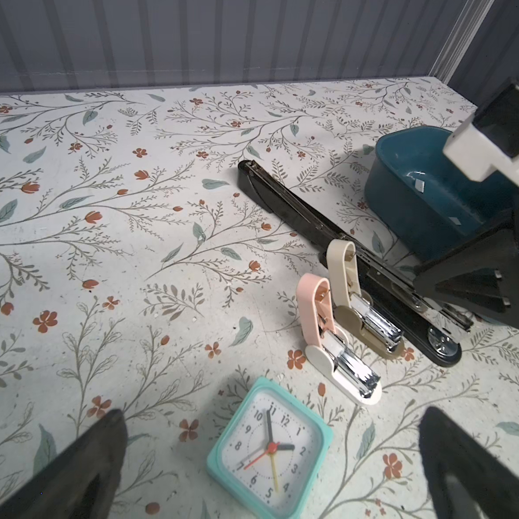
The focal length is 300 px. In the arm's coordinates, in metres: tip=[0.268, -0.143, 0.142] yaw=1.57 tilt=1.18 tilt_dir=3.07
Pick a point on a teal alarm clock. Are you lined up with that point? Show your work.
Teal alarm clock: pixel (270, 450)
Going straight down, the gripper lands at: (241, 473)
Error right in the picture ≈ 0.017 m
Error up in the picture ≈ 0.011 m
Picture right, in the arm's axes = (cos(yaw), sin(yaw)) = (cos(1.57), sin(1.57)) = (0.001, 1.000)
Picture up, in the arm's axes = (-sin(yaw), cos(yaw)) = (-1.000, 0.001)
Move = error right · picture right + error up · picture up = 0.017 · (0.001, 1.000) + 0.011 · (-1.000, 0.001) = (-0.011, 0.017) m
Target = tip + move = (0.268, -0.143) + (-0.011, 0.017) = (0.257, -0.126) m
Length of the move = √((-0.011)² + 0.017²) = 0.02025 m
Lined up (within 0.02 m)? 0.02025 ≥ 0.02, so no
